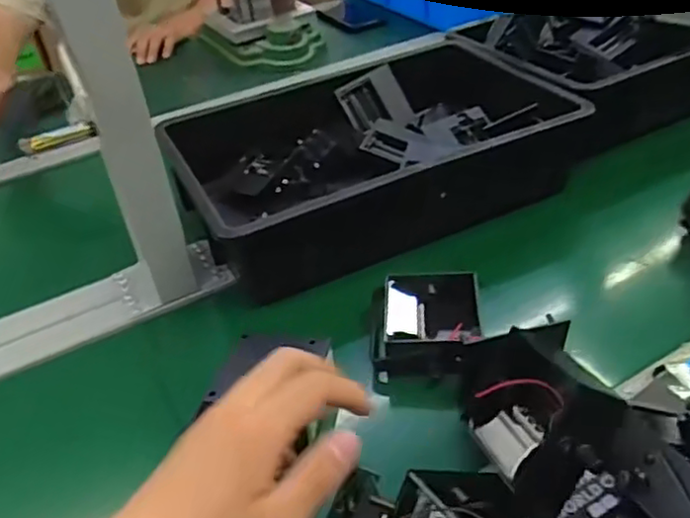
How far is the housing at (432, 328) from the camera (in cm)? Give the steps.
Endpoints: (429, 273), (429, 380)
True size: about 9.2 cm
Apparent size = 380 - 273 = 107 px
Focal length: about 660 px
Distance from the camera = focal length * true size / apparent size = 660 * 9.2 / 107 = 56.7 cm
